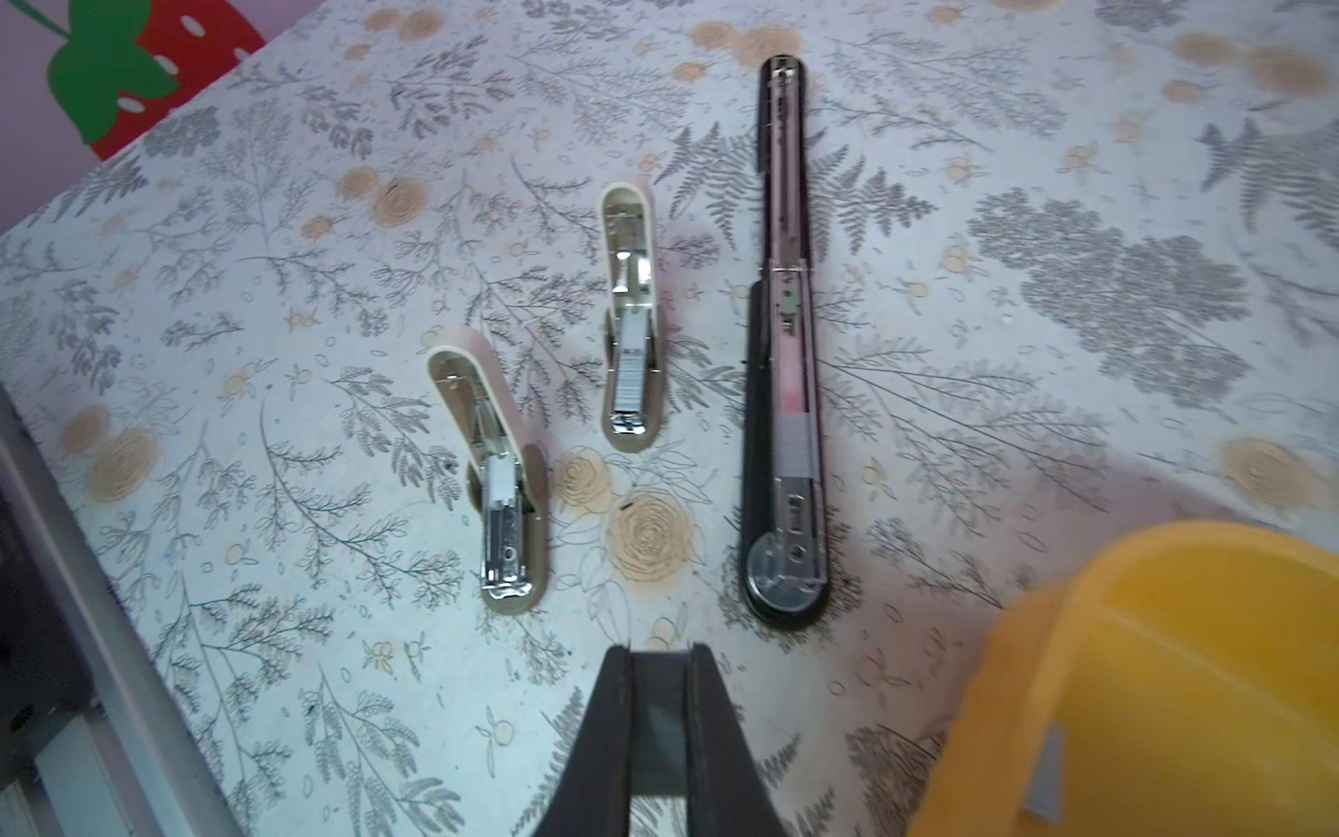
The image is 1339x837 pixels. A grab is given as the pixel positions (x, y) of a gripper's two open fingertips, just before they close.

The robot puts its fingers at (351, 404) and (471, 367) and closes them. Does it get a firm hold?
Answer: No

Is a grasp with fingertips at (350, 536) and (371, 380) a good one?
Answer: No

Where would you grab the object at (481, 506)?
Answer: [[436, 412], [529, 391]]

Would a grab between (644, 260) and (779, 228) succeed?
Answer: No

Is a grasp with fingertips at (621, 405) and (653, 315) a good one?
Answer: No

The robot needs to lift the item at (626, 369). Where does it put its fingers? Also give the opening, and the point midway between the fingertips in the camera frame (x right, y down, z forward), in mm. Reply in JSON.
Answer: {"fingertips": [[564, 259], [699, 270]], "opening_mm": 63, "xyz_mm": [-14, -60, 211]}

